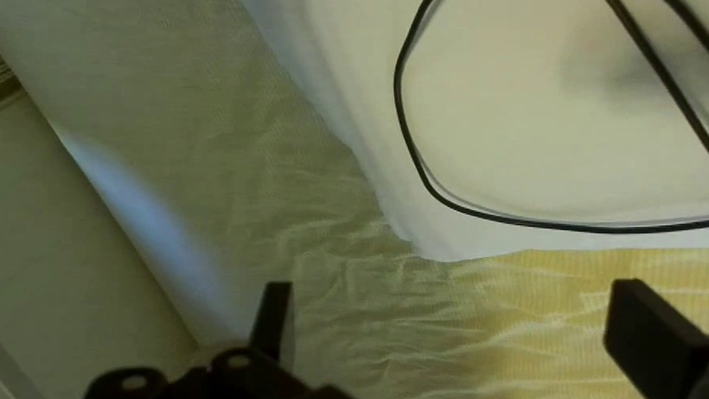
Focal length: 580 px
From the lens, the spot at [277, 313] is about 135 mm away.
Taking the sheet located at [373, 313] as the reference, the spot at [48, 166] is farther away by 231 mm.
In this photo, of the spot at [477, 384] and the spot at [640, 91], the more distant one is the spot at [477, 384].
